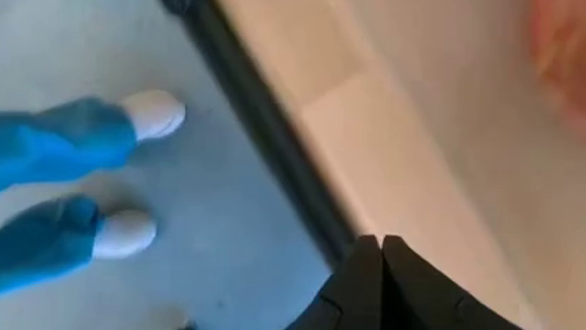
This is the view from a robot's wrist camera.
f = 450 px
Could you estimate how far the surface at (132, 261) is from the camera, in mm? 1195
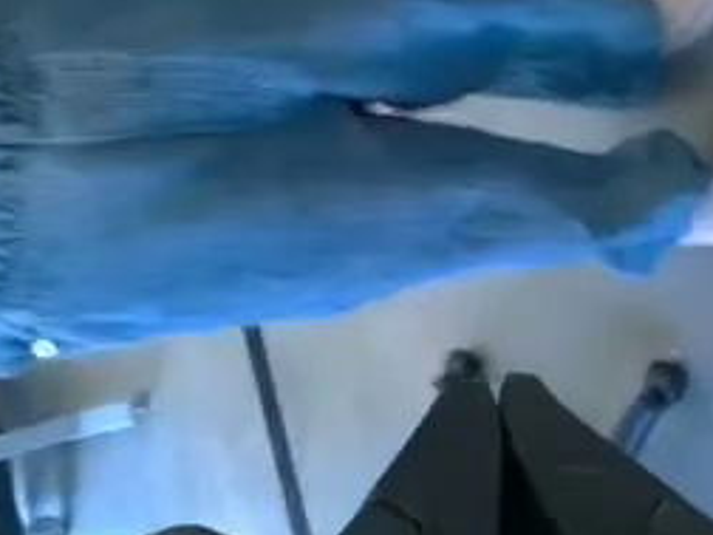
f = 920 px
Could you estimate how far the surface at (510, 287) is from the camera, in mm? 1471
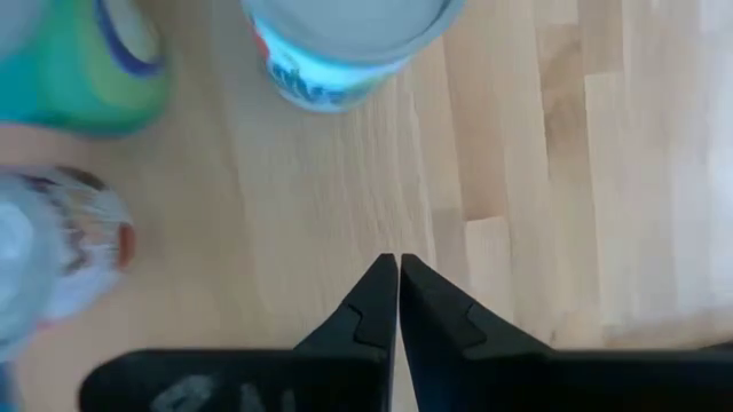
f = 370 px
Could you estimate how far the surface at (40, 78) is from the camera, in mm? 93
